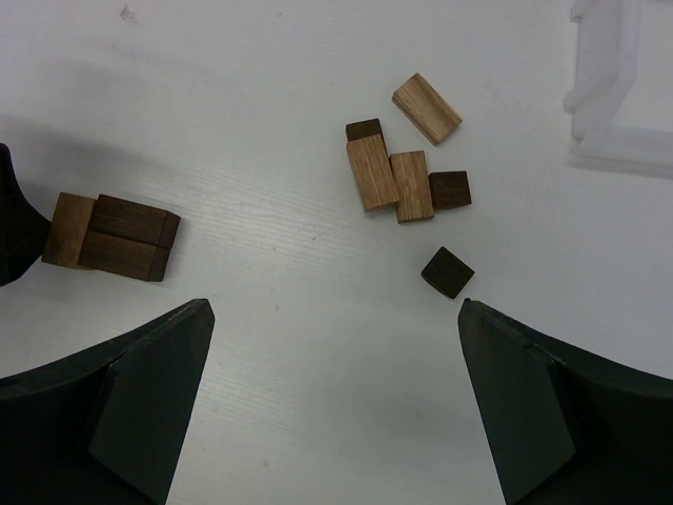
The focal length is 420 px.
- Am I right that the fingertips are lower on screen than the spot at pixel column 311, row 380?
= no
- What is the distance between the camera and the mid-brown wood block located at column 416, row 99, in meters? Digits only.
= 0.359
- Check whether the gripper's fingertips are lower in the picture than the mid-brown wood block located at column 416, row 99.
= yes
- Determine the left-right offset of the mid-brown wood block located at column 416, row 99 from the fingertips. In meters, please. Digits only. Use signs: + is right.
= 0.071
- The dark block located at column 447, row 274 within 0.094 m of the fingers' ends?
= no
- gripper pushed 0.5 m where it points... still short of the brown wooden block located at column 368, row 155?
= no
